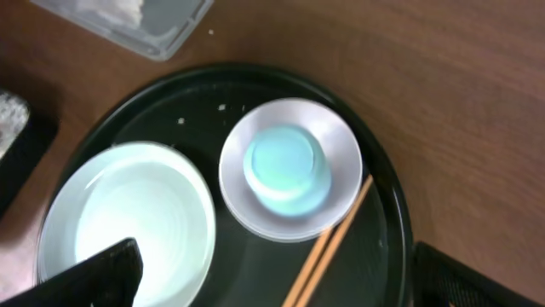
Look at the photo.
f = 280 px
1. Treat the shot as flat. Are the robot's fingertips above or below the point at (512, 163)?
below
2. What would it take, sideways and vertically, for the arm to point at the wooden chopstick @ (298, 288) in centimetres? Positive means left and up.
[-2.5, -14.2]
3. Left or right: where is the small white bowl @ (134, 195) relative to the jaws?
left
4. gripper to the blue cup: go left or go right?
right
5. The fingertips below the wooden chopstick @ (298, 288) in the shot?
no
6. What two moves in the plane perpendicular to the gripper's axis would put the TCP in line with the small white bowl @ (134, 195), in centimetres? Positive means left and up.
[14.7, -9.4]
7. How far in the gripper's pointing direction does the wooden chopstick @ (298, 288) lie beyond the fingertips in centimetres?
10.2
